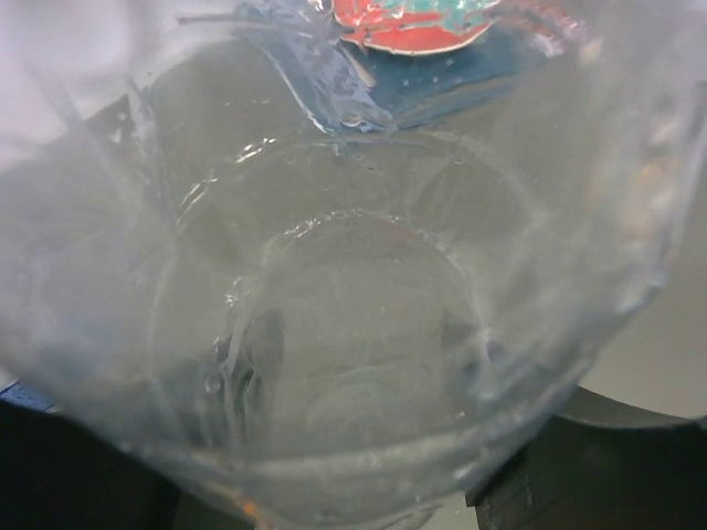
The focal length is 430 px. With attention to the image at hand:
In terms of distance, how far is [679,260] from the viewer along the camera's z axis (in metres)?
0.451

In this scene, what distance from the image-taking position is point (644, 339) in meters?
0.419

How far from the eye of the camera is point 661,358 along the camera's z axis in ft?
1.350

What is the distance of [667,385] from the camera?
402 millimetres

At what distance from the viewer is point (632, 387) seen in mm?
402

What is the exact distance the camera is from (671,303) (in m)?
0.432

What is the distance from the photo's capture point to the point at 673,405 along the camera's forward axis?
0.396 metres
